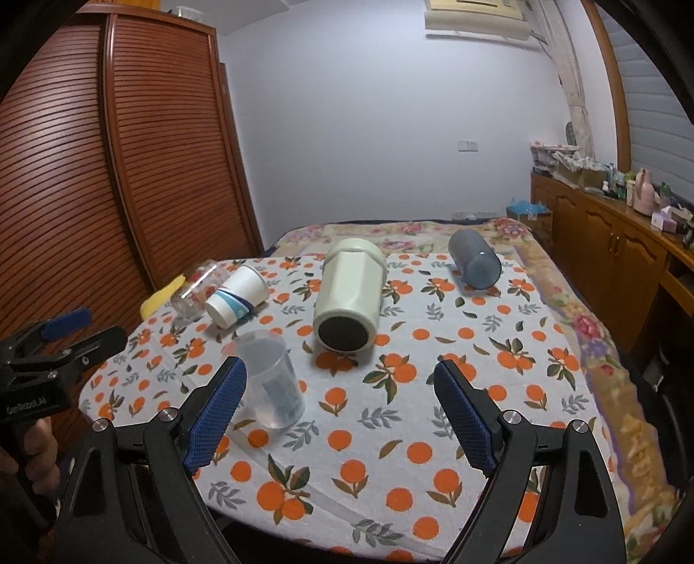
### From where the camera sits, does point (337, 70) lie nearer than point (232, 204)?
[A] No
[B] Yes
A

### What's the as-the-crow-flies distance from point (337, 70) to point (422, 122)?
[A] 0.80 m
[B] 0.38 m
A

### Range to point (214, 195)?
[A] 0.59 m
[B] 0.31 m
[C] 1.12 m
C

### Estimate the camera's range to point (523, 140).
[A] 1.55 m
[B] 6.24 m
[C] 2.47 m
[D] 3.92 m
A

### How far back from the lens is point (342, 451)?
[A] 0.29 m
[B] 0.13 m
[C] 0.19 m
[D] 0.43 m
C

